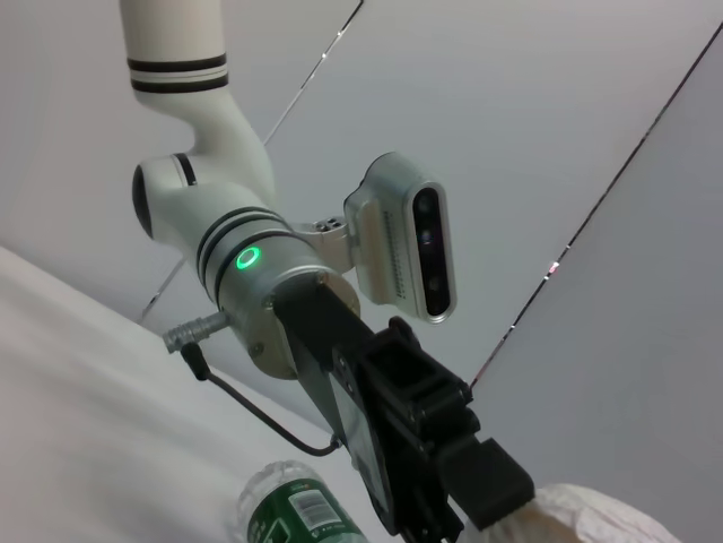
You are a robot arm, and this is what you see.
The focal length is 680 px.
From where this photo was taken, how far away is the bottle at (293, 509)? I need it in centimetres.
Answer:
about 40.5 centimetres
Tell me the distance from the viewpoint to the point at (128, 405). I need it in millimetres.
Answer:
about 534 millimetres
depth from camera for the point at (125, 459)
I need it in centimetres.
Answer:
about 44.8 centimetres
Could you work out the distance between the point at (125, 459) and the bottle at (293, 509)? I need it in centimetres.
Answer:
about 12.2 centimetres
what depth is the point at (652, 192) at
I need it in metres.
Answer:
about 0.849 metres
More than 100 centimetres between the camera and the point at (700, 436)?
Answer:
nope
